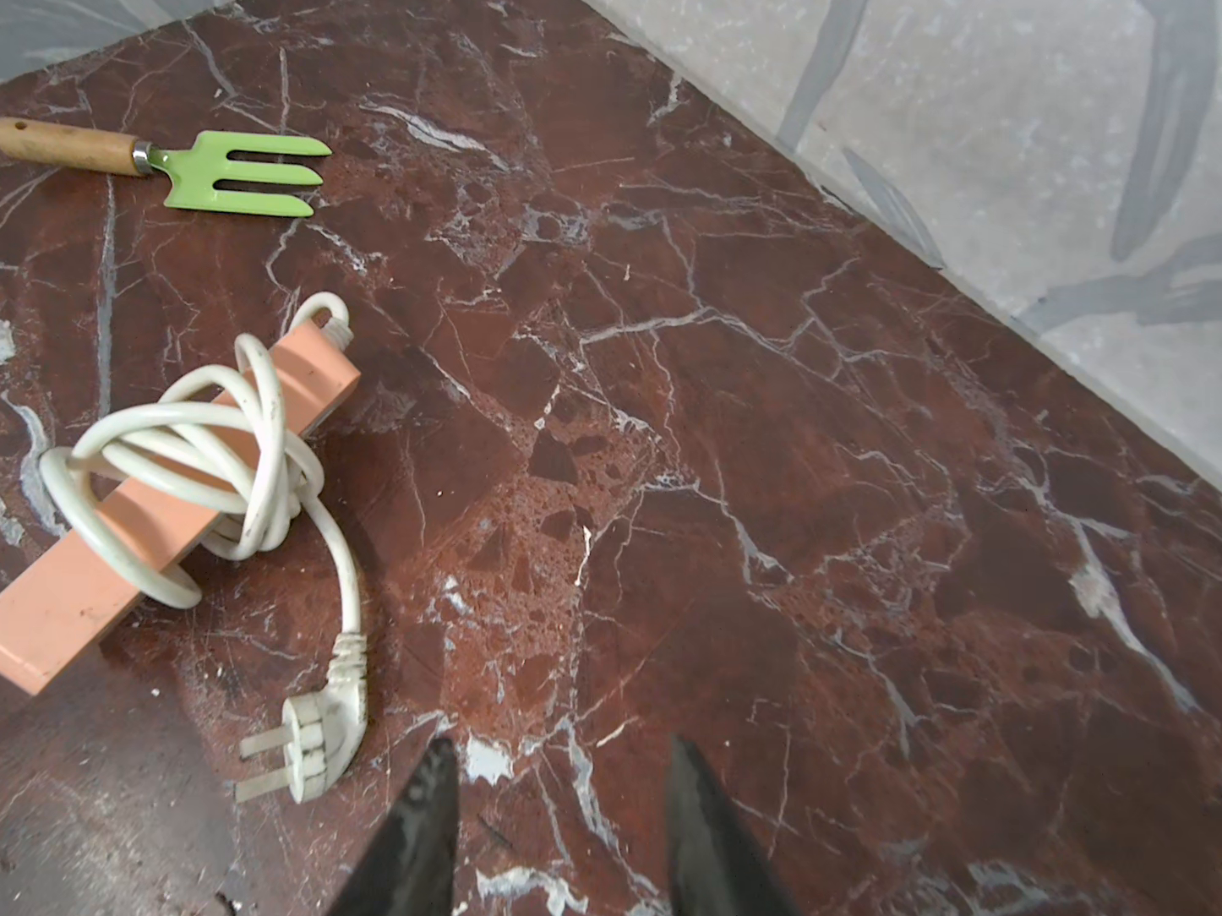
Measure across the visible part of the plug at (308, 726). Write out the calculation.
Real size ≈ 3.4 cm
Edge pixels: (283, 703), (349, 763)
Size in the image = √((349 - 283)² + (763 - 703)²) = 89 px
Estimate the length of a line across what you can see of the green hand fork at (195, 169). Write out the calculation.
Real size ≈ 18.8 cm
Edge pixels: (10, 157), (321, 178)
Size in the image = √((321 - 10)² + (178 - 157)²) = 312 px
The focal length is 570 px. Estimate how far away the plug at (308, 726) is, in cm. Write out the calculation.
Depth = focal length · real size / size in the image = 570 · 3.4 / 89 = 21.8 cm
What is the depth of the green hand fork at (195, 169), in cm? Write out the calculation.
Depth = focal length · real size / size in the image = 570 · 18.8 / 312 = 34.3 cm
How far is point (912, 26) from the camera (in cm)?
33.7
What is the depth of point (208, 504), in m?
0.214
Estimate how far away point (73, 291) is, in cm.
33.0
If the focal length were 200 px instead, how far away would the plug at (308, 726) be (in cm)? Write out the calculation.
Depth = focal length · real size / size in the image = 200 · 3.4 / 89 = 7.6 cm
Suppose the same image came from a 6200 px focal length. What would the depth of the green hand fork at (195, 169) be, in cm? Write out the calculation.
Depth = focal length · real size / size in the image = 6200 · 18.8 / 312 = 373.6 cm
